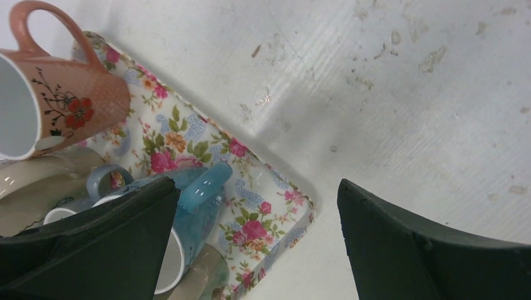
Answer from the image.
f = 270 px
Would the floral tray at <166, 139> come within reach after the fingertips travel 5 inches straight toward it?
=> nope
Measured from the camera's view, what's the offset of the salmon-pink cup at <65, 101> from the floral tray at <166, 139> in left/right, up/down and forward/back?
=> 1.9 inches to the left, 0.9 inches up, 3.3 inches back
